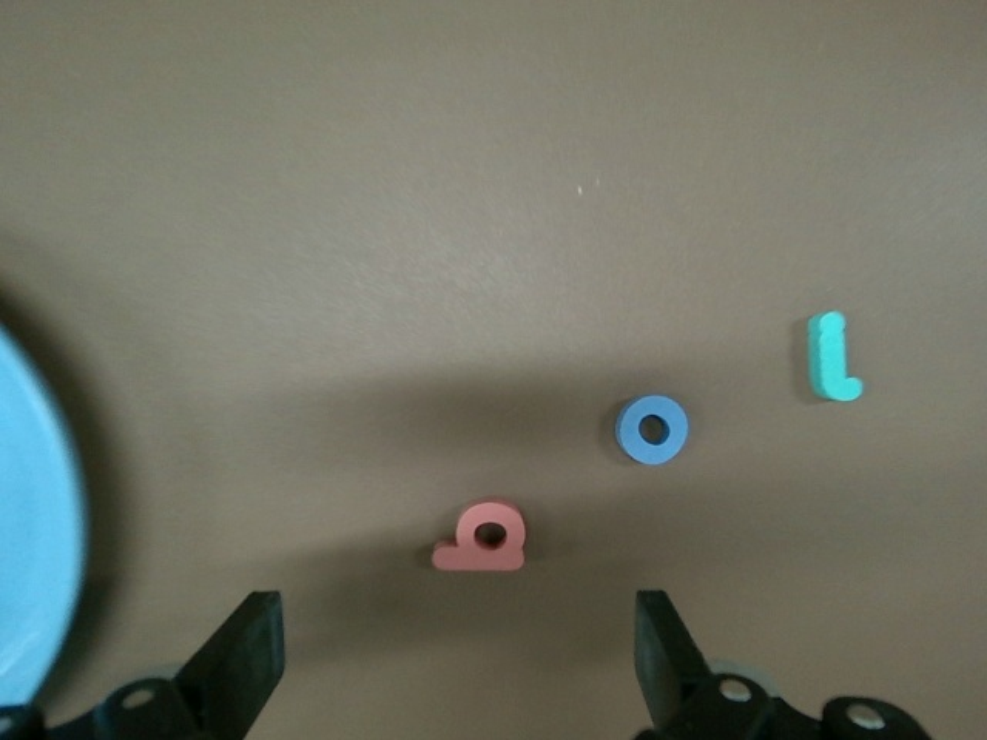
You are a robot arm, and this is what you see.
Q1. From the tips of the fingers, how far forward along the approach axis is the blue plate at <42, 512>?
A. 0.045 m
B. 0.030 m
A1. B

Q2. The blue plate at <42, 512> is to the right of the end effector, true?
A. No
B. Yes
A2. A

